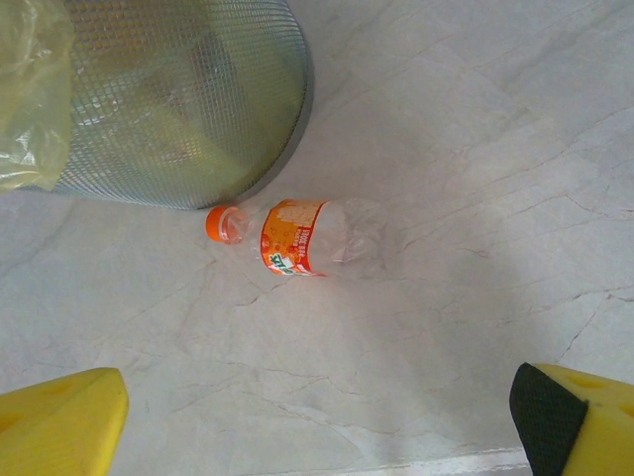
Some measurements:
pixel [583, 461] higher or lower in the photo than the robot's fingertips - Lower.
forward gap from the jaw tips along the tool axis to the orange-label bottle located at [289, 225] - 7.1 in.
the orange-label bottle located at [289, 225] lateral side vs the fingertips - Left.
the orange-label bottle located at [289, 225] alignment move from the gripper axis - Left by 0.7 in and down by 1.5 in.
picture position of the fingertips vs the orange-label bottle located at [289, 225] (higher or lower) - Lower.
